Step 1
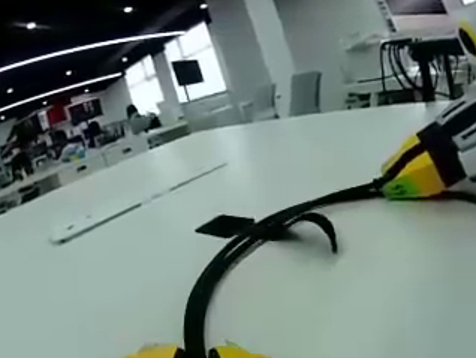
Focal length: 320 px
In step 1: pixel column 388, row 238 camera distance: 0.19 m
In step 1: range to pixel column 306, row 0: 4.82 m
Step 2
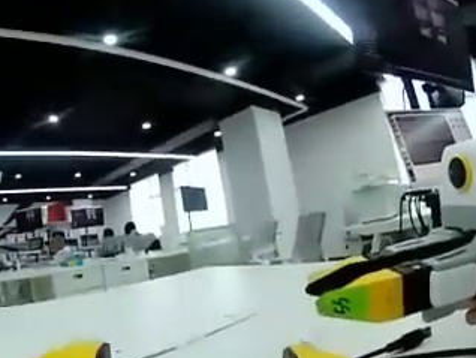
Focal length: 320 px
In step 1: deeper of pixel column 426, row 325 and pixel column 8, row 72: Pixel column 8, row 72
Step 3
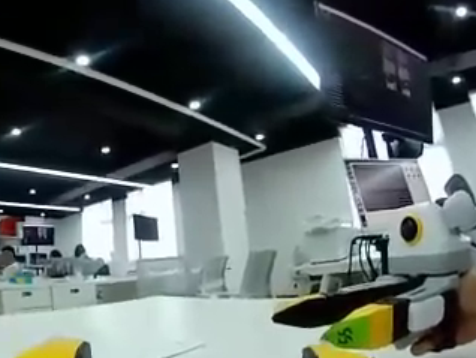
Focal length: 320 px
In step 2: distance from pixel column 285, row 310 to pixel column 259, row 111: 4.61 m
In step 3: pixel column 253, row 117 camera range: 4.57 m
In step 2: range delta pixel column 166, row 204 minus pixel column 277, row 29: 2.15 m
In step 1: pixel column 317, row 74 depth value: 2.34 m
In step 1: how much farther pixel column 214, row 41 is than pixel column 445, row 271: 5.16 m
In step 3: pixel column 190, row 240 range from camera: 4.78 m
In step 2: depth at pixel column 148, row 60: 3.12 m
